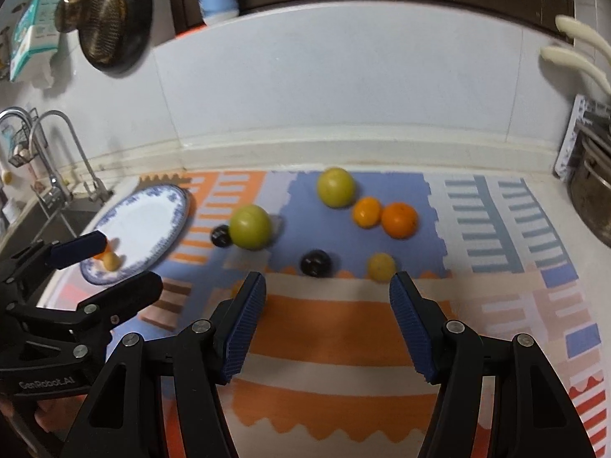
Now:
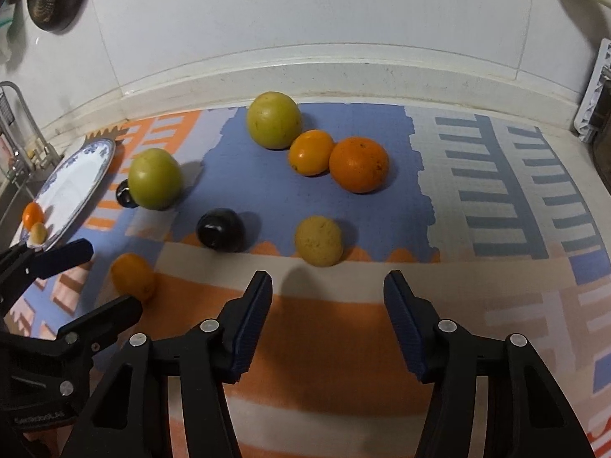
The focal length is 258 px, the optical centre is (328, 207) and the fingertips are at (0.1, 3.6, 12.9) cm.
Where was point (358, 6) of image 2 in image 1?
[389, 95]
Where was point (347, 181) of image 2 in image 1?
[393, 231]
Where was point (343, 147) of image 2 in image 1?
[390, 209]
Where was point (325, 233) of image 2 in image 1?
[388, 263]
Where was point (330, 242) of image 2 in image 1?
[390, 269]
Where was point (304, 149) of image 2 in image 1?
[364, 211]
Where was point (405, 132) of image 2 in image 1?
[425, 194]
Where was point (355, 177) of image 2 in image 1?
[399, 229]
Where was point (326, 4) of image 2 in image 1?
[366, 93]
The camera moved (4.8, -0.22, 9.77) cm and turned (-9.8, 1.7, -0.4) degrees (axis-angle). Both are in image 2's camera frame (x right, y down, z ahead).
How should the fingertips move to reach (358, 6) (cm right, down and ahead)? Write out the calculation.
In image 1: (389, 95)
Lens distortion: too large to triangulate
Depth ≈ 21.2 cm
Right of the camera ≈ 3.2 cm
Down from the camera ≈ -21.4 cm
From the fingertips = (right, down, depth) - fingertips = (3.2, -21.4, 21.2) - (0.1, 3.6, 12.9) = (3.1, -25.0, 8.3) cm
Would closing now pinch that exact spot? no
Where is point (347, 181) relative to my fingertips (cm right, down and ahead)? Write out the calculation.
In image 1: (393, 231)
Lens distortion: too large to triangulate
Depth ≈ 16.7 cm
Right of the camera = (x - centre x) * depth / focal length = (347 - 328) * 16.7 / 258 = 1.2 cm
Down from the camera = (y - centre y) * depth / focal length = (181 - 207) * 16.7 / 258 = -1.7 cm
From the fingertips = (right, down, depth) - fingertips = (1.2, -1.7, 16.7) - (0.1, 3.6, 12.9) = (1.1, -5.3, 3.8) cm
Would closing now pinch that exact spot? no
